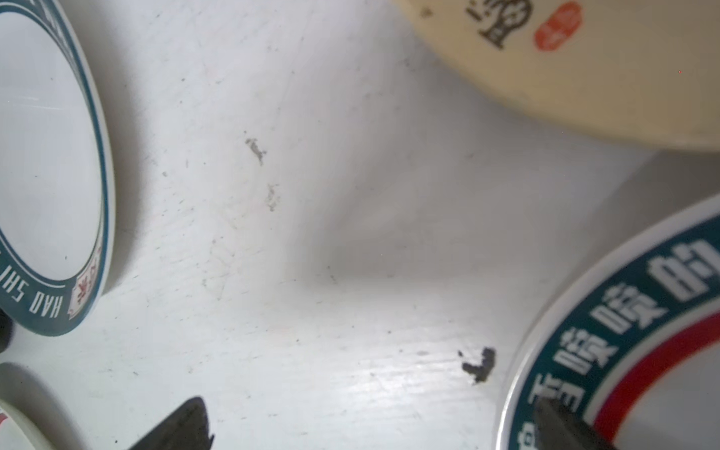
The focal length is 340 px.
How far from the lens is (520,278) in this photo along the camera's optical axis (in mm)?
95

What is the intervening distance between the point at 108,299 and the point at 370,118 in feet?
0.586

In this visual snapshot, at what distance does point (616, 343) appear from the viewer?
0.083 m

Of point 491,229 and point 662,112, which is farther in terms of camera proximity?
point 491,229

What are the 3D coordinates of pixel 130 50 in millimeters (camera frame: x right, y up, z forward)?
(-96, 69, 143)

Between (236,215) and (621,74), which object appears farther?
(236,215)

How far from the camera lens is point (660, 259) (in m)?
0.075

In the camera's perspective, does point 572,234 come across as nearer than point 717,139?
No

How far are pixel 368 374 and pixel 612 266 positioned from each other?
0.083m

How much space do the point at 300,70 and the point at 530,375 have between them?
4.38 inches

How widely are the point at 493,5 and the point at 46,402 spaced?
35.5cm

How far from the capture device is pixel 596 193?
0.083 metres

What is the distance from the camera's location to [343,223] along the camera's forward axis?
11.6 cm

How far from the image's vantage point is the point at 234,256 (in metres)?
0.140

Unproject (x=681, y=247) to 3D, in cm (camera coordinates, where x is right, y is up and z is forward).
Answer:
(7.1, -0.5, 7.3)

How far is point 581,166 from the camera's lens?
0.274 feet

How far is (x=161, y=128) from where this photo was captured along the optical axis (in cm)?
14.4

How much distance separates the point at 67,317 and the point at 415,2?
0.211 meters

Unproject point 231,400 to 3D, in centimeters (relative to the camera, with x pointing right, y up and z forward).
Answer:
(-6.0, -7.7, 15.9)

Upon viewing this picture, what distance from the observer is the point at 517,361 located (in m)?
0.096

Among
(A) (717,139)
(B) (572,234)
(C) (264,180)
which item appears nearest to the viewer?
(A) (717,139)

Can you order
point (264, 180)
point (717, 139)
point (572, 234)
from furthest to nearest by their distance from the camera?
point (264, 180) > point (572, 234) > point (717, 139)
